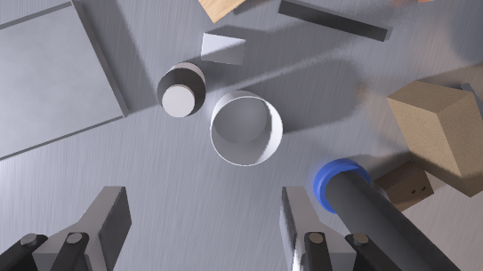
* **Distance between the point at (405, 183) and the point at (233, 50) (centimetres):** 33.5
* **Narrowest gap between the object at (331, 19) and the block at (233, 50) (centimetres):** 5.8
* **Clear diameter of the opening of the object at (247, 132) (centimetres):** 8.9
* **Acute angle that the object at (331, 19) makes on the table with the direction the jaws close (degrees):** 13
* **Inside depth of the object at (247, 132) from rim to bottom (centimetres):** 6.9
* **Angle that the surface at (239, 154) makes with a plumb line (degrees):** 4
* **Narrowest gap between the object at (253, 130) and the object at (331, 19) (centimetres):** 11.5
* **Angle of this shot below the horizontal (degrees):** 71
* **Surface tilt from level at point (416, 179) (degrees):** 1
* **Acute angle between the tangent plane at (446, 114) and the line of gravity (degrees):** 89
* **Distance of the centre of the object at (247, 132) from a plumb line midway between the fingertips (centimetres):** 6.9
